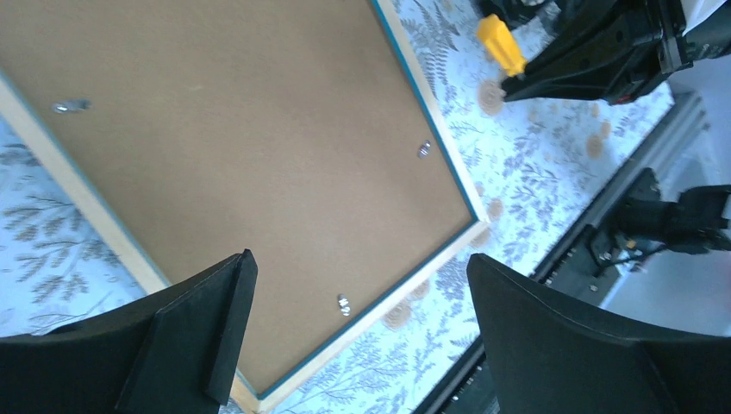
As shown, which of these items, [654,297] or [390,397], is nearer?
[390,397]

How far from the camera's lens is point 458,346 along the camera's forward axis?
0.468 m

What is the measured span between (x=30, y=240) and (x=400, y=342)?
35.6 centimetres

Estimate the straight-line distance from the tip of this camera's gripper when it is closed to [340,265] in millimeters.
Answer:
236

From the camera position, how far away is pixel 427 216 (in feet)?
1.397

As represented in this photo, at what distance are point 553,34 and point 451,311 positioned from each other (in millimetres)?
407

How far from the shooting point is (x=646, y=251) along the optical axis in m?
0.606

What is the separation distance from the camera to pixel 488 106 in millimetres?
468

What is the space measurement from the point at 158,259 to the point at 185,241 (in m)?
0.026

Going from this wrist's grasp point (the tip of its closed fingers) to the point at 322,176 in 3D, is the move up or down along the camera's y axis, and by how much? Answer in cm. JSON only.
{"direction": "up", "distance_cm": 5.3}

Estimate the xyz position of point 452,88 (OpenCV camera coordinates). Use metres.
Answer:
(0.101, -0.147, 0.443)

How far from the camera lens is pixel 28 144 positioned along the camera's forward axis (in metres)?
0.262

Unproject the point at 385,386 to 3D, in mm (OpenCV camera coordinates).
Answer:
(21, 202, 424)

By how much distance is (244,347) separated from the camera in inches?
13.52

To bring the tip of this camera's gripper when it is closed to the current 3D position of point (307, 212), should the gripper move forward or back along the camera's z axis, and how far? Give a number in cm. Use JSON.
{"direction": "forward", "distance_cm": 21.3}

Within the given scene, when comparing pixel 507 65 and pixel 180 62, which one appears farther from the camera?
pixel 180 62

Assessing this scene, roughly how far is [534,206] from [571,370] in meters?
0.483

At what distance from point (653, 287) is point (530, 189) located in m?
0.363

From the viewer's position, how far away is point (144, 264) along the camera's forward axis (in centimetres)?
29.6

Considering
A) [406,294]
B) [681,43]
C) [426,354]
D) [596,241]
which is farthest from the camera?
[596,241]

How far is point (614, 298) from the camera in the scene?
23.88 inches

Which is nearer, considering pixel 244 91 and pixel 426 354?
pixel 244 91

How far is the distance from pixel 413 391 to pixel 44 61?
0.471 meters

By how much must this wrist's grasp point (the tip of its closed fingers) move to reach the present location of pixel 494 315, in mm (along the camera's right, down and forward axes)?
(43, 15, -31)

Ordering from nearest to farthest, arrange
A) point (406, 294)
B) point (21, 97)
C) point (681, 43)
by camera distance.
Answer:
1. point (681, 43)
2. point (21, 97)
3. point (406, 294)

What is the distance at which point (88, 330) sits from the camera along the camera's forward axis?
69 mm

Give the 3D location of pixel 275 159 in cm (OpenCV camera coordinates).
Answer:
(-8.6, -4.8, 34.6)
